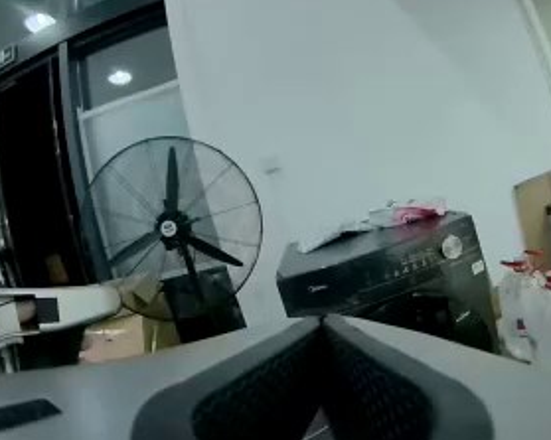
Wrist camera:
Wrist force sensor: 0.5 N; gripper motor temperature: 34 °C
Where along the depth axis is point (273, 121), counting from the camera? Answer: 4.8 ft
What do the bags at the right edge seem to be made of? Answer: They seem to be made of thin plastic.
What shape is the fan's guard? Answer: Round, like a circle
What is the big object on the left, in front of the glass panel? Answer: A black fan
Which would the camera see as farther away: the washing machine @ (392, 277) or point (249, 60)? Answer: Point (249, 60)
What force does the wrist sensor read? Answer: The wrist force sensor reads 0.5 N.
